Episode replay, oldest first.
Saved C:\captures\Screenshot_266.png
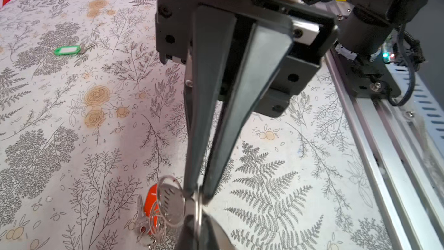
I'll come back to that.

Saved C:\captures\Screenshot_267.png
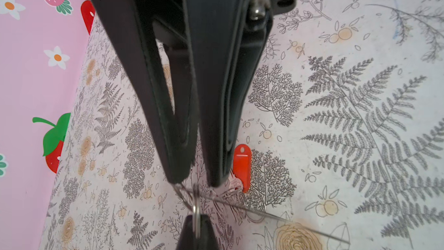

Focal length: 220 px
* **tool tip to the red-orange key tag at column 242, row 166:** 15.5 cm
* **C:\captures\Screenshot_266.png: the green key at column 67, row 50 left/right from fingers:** 23.8 cm to the left
